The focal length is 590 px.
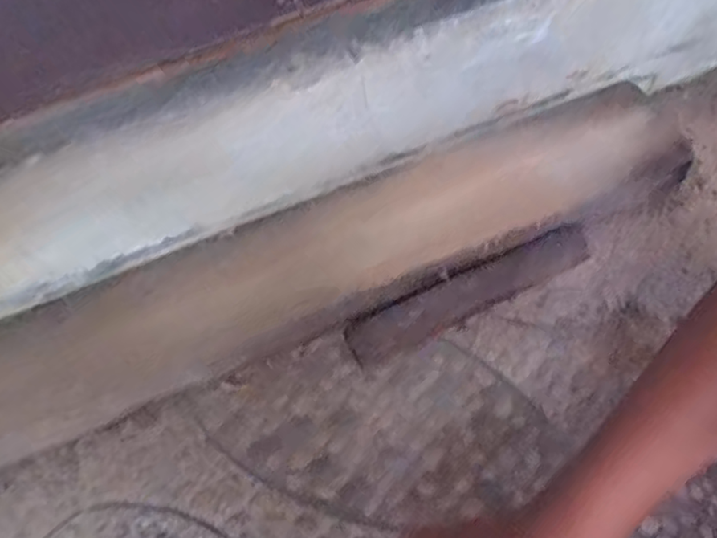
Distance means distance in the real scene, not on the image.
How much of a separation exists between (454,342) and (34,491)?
32.1 centimetres

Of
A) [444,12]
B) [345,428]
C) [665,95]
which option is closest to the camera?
[444,12]

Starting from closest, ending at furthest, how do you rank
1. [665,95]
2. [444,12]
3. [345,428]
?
[444,12] → [345,428] → [665,95]

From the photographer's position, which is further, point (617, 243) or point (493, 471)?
point (617, 243)

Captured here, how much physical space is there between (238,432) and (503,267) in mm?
235

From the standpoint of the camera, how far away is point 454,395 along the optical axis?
42.4 centimetres

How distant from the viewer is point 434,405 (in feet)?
1.387

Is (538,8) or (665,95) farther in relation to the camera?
(665,95)

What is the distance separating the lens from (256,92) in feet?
1.285

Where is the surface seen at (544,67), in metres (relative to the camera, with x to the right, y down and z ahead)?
(0.148, -0.160, 0.455)

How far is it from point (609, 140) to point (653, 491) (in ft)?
1.059

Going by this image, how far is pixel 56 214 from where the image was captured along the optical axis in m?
0.416

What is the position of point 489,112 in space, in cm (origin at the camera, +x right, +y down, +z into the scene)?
(10.7, -12.6, 47.1)

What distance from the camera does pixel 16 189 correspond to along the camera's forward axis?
0.389 metres

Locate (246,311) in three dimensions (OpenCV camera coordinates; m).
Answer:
(-0.078, 0.032, 0.448)

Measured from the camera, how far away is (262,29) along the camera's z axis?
0.377m

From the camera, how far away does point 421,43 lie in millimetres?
390

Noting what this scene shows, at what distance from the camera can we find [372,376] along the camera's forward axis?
1.446 ft

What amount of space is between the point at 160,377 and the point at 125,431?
2.39 inches

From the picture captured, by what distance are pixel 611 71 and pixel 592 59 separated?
2.7 centimetres

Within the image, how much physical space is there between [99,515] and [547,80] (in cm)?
46.9

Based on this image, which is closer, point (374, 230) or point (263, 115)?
point (263, 115)

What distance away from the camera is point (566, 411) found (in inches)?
15.76
